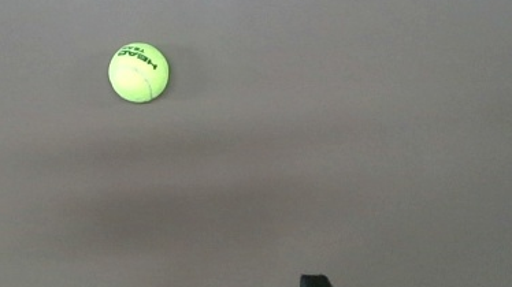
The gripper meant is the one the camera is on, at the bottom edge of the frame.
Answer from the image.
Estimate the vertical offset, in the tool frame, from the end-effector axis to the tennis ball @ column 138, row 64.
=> up by 0.047 m
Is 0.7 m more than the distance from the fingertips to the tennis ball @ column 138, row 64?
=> yes
